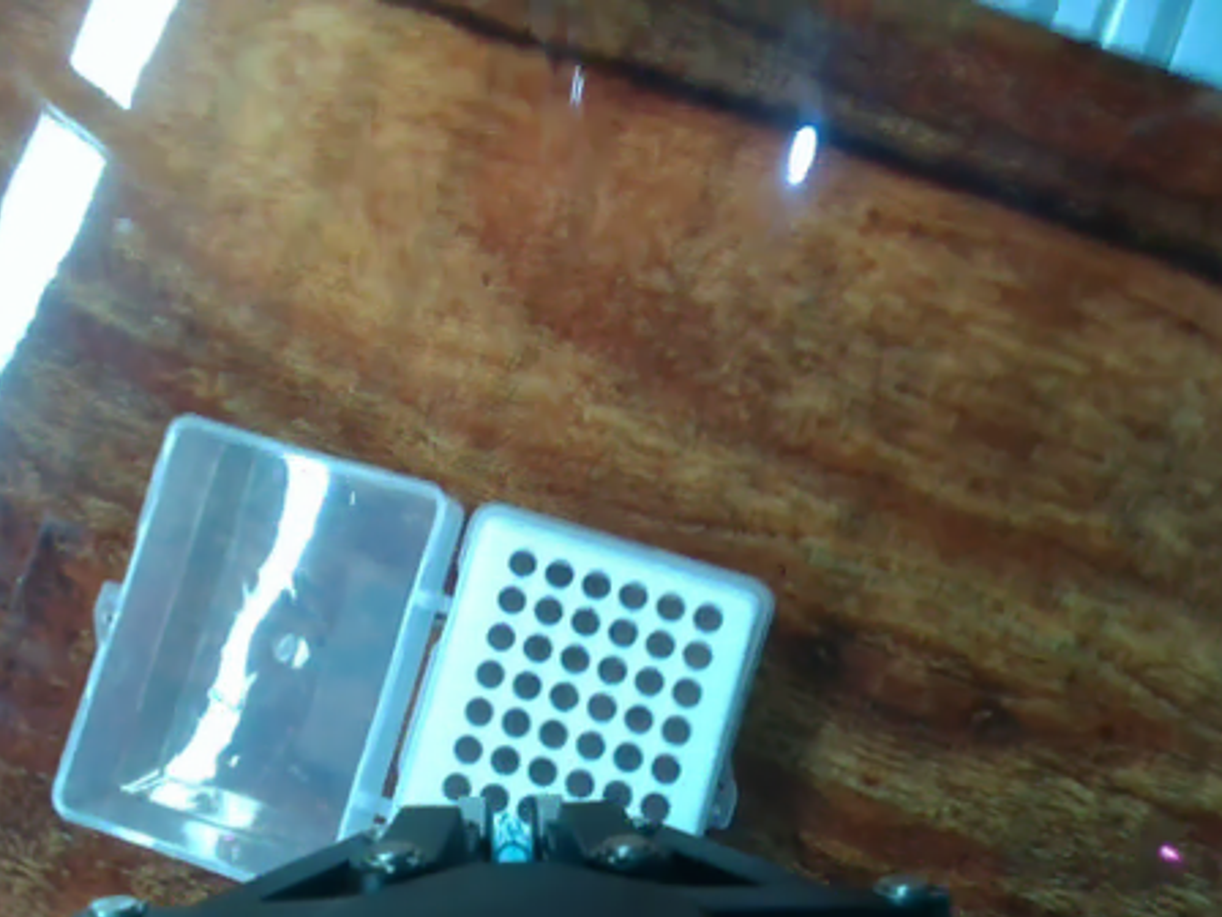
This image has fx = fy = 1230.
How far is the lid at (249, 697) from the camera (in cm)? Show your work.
True span: about 13.2 cm
Opposite edges: (196, 864), (327, 456)
Span in pixels = sqrt((327 - 196)^2 + (864 - 456)^2) = 429 px
Depth = focal length * true span / span in pixels = 1230 * 13.2 / 429 = 37.8 cm
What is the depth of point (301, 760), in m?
0.385
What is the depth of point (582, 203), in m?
0.398
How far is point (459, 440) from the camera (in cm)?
39.4
